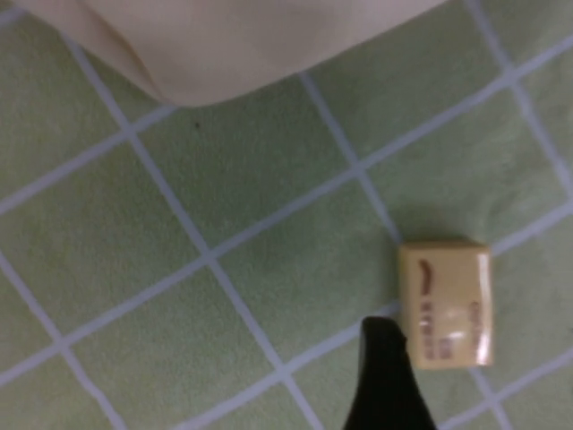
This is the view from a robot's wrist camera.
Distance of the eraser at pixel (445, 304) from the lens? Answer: About 151 mm from the camera.
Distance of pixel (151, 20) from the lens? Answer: About 144 mm from the camera.
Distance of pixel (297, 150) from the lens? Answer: About 155 mm from the camera.
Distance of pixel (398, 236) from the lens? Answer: About 161 mm from the camera.
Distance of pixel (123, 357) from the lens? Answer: About 160 mm from the camera.
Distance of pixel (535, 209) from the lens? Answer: About 162 mm from the camera.
